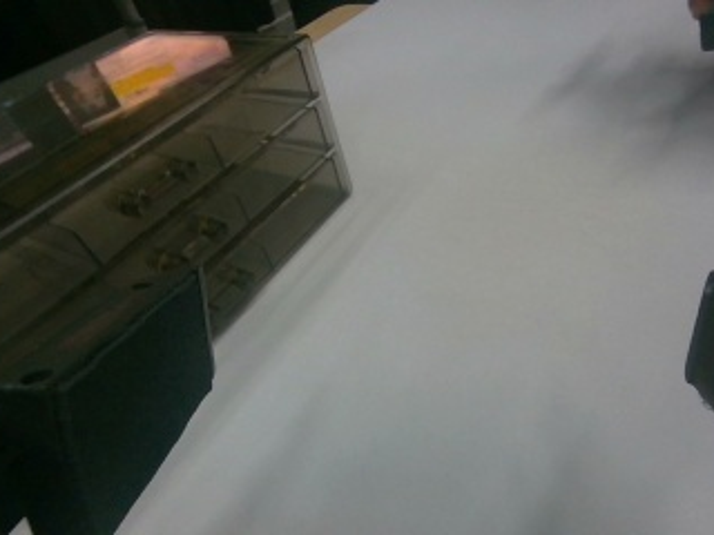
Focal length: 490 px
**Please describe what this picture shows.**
The picture shows a translucent, smoky-coloured drawer unit on a pale surface, with the dark fingers of a gripper visible at the edges.

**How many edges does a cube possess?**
Twelve edges

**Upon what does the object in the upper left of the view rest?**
It rests on a pale, whitish surface.

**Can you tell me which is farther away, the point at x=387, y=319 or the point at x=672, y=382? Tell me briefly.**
The point at x=387, y=319 is farther.

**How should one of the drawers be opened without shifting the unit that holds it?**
Grip its handle and pull it straight out gently while keeping the unit steady.

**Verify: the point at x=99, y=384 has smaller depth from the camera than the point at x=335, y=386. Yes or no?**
yes

